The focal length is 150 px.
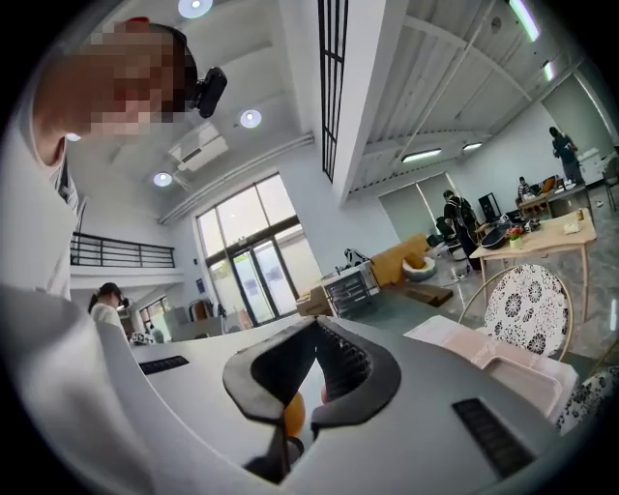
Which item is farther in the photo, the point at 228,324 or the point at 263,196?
the point at 263,196

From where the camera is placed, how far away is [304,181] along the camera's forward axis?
4077mm

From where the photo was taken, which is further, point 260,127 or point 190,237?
point 190,237

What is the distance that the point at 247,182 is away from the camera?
4.218 meters

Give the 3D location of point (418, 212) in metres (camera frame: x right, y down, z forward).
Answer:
(3.323, -1.093, 3.997)

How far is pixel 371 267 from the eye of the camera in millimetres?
3520

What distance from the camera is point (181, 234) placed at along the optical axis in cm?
419.0

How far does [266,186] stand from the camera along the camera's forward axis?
14.460ft

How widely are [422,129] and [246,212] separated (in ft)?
16.369

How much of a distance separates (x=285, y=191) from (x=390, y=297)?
156.38 inches

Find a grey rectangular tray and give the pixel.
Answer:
(517, 380)

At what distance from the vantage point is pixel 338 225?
154.41 inches

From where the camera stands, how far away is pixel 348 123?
149.2 centimetres

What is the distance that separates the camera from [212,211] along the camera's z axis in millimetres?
4500

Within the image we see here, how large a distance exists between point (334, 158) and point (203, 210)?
184.29 inches

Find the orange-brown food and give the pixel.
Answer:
(292, 415)

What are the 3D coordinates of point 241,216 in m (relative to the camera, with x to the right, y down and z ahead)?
(-2.337, -0.984, 4.370)

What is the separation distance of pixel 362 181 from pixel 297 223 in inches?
84.38
